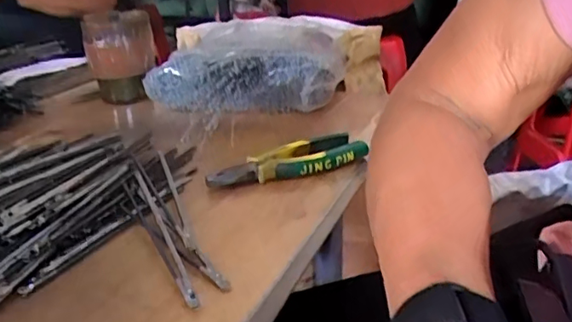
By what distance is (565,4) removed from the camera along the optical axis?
257mm

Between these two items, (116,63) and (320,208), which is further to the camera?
(116,63)

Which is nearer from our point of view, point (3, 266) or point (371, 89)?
point (3, 266)

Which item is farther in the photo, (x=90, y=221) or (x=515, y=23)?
(x=90, y=221)

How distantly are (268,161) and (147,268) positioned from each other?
16.6cm

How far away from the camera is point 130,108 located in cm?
72.2

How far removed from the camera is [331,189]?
49.7 centimetres

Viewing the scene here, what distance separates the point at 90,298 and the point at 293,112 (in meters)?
0.385

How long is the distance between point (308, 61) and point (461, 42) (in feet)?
1.136

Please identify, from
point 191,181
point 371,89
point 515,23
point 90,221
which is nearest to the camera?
point 515,23

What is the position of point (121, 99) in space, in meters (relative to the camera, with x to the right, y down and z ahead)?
(-0.224, -0.084, 0.751)

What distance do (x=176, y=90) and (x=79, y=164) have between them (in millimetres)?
232

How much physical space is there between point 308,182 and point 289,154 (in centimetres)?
4.1

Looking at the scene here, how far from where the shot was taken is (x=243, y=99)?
65.2 centimetres

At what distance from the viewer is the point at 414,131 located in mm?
294

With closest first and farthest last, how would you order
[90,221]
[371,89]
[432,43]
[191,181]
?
[432,43], [90,221], [191,181], [371,89]

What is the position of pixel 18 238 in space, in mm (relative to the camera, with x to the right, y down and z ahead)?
(-186, 54, 384)

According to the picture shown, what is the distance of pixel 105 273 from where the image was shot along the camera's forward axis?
14.82 inches

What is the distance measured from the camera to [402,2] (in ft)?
6.504

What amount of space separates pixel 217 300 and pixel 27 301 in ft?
0.394

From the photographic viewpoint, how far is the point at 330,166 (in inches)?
20.37

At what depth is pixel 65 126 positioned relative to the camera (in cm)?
68.5

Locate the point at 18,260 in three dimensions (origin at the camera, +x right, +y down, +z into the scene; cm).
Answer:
(-17.6, 6.5, 36.2)
